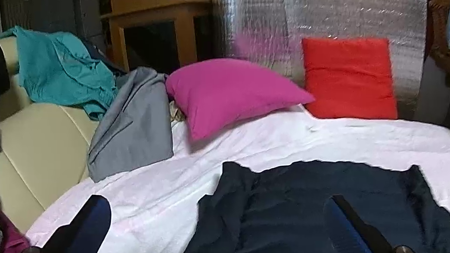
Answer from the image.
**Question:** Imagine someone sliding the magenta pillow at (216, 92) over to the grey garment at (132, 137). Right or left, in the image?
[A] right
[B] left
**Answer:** B

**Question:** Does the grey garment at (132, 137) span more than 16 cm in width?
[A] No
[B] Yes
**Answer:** B

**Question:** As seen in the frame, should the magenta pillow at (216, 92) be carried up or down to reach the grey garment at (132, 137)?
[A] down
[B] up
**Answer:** A

